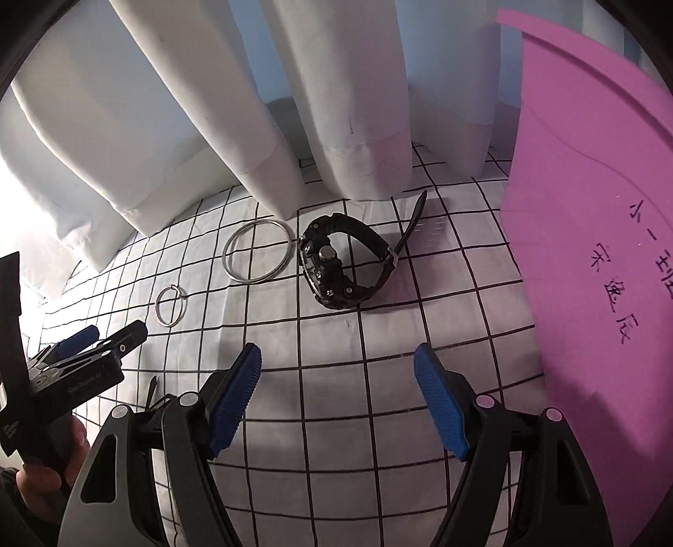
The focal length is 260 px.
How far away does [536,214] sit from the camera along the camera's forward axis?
13.3 cm

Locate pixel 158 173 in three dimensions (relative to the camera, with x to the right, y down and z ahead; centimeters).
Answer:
(-21.4, -13.6, 23.6)

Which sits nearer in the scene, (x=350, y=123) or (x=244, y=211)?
(x=350, y=123)

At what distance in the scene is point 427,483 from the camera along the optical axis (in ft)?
0.424

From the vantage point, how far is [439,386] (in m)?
0.086

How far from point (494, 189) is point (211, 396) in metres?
0.291

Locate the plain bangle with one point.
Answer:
(257, 250)

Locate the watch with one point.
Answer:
(341,260)

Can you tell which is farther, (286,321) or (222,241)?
(222,241)

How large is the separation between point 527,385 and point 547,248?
99 millimetres

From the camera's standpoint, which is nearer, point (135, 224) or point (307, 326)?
point (307, 326)

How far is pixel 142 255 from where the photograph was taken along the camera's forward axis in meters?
0.289

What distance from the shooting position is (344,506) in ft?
0.428

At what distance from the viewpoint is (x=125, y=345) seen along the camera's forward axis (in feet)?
0.465

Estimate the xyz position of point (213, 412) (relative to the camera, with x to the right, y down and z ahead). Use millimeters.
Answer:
(-40, 40, 70)

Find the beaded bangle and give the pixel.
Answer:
(171,305)

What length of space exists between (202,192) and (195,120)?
0.520 ft

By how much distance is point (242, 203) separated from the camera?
0.279 metres

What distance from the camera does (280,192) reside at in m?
0.229

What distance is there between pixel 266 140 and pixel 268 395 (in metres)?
0.204
